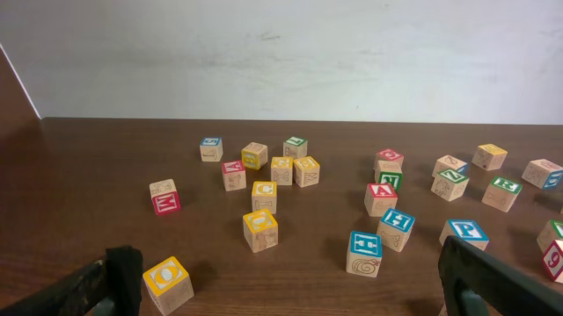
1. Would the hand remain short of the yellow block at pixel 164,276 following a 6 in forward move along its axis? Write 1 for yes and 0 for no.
0
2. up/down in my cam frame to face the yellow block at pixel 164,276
down
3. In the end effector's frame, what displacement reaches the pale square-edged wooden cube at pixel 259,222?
left: 1.0 in, then down: 4.9 in, then forward: 6.9 in
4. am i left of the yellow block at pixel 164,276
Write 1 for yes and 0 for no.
0
